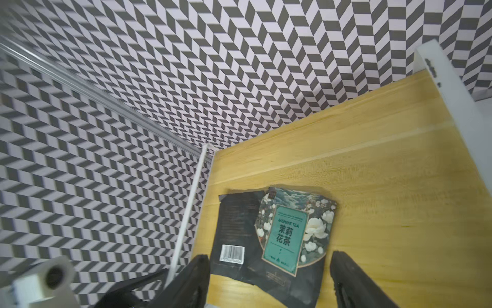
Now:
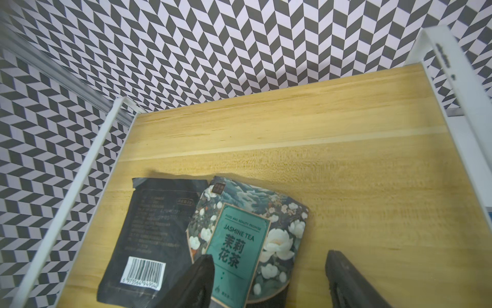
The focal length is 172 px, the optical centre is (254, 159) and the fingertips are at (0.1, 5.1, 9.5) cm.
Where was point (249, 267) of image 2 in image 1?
[297, 245]
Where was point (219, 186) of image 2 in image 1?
[272, 193]
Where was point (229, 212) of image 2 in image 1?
[281, 210]
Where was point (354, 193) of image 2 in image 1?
[372, 187]
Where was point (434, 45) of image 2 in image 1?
[424, 60]
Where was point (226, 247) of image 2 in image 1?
[281, 233]
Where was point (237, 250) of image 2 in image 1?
[288, 234]
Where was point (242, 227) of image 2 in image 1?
[290, 219]
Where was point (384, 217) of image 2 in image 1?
[397, 202]
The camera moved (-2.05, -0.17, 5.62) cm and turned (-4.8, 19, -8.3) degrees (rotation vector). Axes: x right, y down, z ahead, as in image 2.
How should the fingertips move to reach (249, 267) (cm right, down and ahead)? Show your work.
Match in image 1: (297, 245)
Lens distortion: small
With the camera's turn undone = (297, 245) rotated by (4.8, -19, 8.3) degrees = (228, 227)
Parallax in y = 227 − 267 = -40 px
Pixels from centre = 227 − 159 = 68 px
Depth = (focal length × move down − pixels from centre × move ahead) ÷ parallax = (172 × (-0.17) − 68 × 5.62) ÷ (-40) = (-29.24 − 382.16) ÷ (-40) = -411.4 ÷ (-40) = 10.3 cm
Right of the camera ≈ -0.3 cm
Down from the camera ≈ 6.0 cm
From the fingertips = (right, down, depth) − fingertips = (-0.3, 6.0, 10.3) − (0.1, 5.1, 9.5) = (-0.4, 0.9, 0.8) cm
If I closed now, would that point be between the fingertips? maybe
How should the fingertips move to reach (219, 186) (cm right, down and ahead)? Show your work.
Match in image 1: (272, 193)
Lens distortion: small
With the camera's turn undone = (272, 193) rotated by (4.8, -19, 8.3) degrees = (210, 177)
Parallax in x = 210 − 219 = -9 px, too small to triangulate
Estimated depth ≈ 12.6 cm
Right of the camera ≈ -2.6 cm
Down from the camera ≈ 1.8 cm
From the fingertips = (right, down, depth) − fingertips = (-2.6, 1.8, 12.6) − (0.1, 5.1, 9.5) = (-2.7, -3.3, 3.1) cm
If I closed now, would that point be between the fingertips? no
